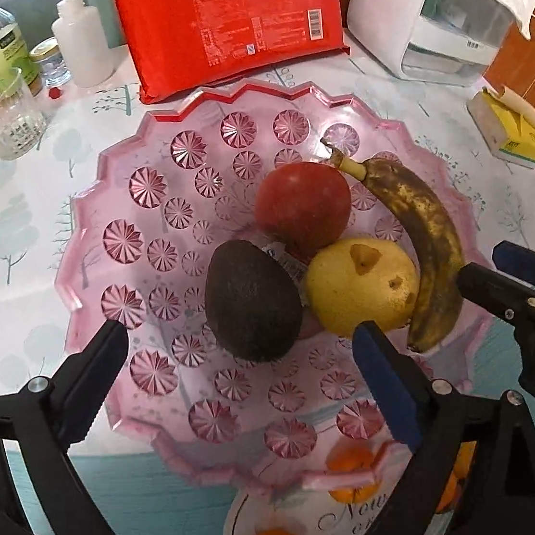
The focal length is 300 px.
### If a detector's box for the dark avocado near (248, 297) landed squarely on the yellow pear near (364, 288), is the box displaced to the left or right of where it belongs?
right

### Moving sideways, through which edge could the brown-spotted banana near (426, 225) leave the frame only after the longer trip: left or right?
left

